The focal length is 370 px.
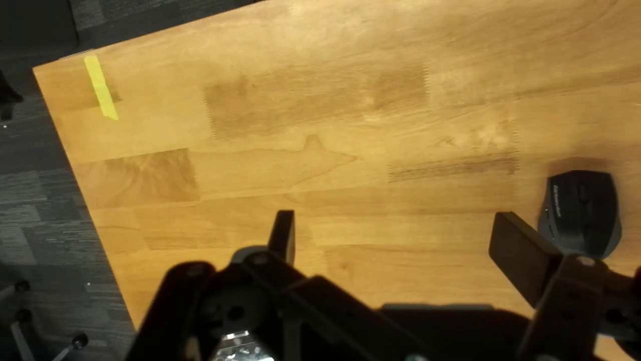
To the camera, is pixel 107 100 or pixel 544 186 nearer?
pixel 544 186

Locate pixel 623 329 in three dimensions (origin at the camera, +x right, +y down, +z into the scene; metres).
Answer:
(0.093, 0.045, 0.114)

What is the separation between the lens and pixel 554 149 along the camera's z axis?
14.45 inches

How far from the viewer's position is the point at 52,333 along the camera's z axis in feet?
7.764

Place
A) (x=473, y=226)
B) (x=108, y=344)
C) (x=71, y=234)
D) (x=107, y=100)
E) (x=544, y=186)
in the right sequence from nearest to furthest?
(x=544, y=186) → (x=473, y=226) → (x=107, y=100) → (x=71, y=234) → (x=108, y=344)

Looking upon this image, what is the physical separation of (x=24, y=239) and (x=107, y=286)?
598mm

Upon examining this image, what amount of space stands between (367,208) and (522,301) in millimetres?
210

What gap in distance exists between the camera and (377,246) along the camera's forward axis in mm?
466

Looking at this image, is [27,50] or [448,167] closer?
[448,167]

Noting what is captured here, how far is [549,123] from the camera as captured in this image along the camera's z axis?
361 mm

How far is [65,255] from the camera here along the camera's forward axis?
2.055 meters

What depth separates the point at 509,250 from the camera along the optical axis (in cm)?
14.6

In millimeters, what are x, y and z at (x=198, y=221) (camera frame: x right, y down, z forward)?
(-184, 58, 546)

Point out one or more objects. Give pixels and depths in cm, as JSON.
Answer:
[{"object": "mouse", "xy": [584, 213], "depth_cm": 34.7}, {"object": "wooden table", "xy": [341, 115], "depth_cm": 42.4}]

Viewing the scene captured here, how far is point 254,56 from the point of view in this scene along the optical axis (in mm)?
435

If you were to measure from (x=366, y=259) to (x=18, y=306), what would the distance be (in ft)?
9.389

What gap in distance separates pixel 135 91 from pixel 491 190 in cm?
47.2

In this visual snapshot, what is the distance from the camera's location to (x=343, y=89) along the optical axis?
1.358 ft
